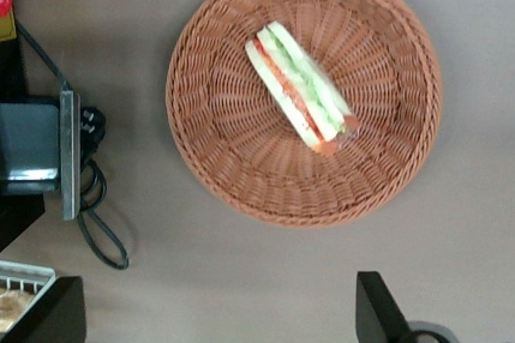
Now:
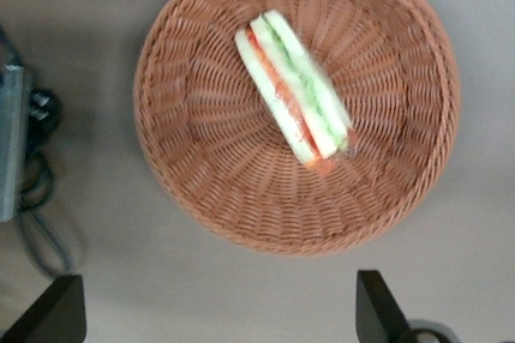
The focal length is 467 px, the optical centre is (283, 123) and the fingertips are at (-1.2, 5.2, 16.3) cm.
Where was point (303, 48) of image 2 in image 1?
[302, 52]
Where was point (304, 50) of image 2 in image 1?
[303, 53]
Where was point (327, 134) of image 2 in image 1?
[328, 122]
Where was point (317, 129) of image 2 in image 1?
[319, 118]
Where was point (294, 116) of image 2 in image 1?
[300, 109]
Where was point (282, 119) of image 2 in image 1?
[290, 112]
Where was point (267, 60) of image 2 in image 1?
[273, 64]
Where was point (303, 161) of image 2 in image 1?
[311, 145]
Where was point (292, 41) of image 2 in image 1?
[293, 46]
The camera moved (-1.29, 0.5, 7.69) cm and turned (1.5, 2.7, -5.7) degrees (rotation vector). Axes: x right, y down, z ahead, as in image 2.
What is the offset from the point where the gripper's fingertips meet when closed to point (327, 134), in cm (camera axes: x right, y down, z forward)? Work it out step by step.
In image 1: (328, 122)
Lens distortion: small
Without the rotation = (328, 122) rotated by (-1.5, -2.7, 5.7) degrees = (305, 138)
Parallax in x = 305 - 327 = -22 px
Pixels from centre = 305 - 283 = 22 px
Depth = (focal length × move right - pixels from centre × move ahead) / parallax = (467 × (-1.29) - 22 × 7.69) / (-22) = (-602.43 - 169.18) / (-22) = -771.61 / (-22) = 35.1 cm
Right of the camera = (x - centre x) × depth / focal length = (327 - 283) × 35.1 / 467 = 3.3 cm
Down from the camera = (y - centre y) × depth / focal length = (134 - 123) × 35.1 / 467 = 0.8 cm
From the fingertips = (right, down, depth) - fingertips = (3.3, 0.8, 35.1) - (-1.2, 5.2, 16.3) = (4.5, -4.4, 18.8) cm
Between the fingers? no
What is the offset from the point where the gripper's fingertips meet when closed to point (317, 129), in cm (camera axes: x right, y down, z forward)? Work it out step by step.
In image 1: (319, 118)
Lens distortion: small
Without the rotation = (319, 118) rotated by (-1.5, -2.7, 5.7) degrees = (297, 133)
Parallax in x = 297 - 317 = -20 px
Pixels from centre = 297 - 283 = 14 px
Depth = (focal length × move right - pixels from centre × move ahead) / parallax = (467 × (-1.29) - 14 × 7.69) / (-20) = (-602.43 - 107.66) / (-20) = -710.09 / (-20) = 35.5 cm
Right of the camera = (x - centre x) × depth / focal length = (317 - 283) × 35.5 / 467 = 2.6 cm
Down from the camera = (y - centre y) × depth / focal length = (129 - 123) × 35.5 / 467 = 0.5 cm
From the fingertips = (right, down, depth) - fingertips = (2.6, 0.5, 35.5) - (-1.2, 5.2, 16.3) = (3.8, -4.7, 19.2) cm
Between the fingers? no
